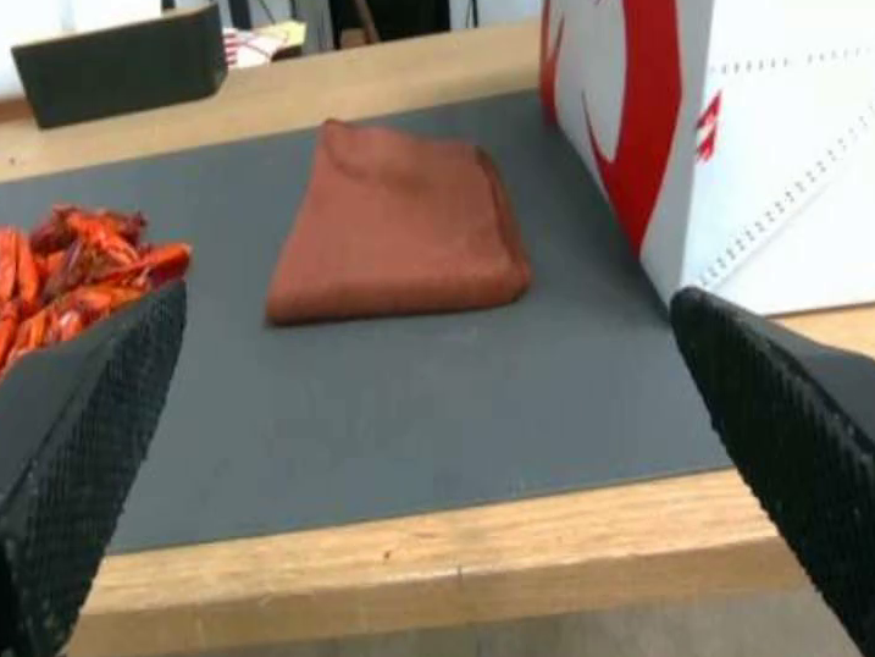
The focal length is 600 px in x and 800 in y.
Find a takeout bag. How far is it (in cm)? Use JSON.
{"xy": [751, 7], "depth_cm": 24.0}
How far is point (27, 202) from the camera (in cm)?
55.7
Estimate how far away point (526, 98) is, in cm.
56.7
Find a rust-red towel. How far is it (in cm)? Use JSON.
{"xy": [404, 227], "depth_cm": 37.8}
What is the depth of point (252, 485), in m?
0.263
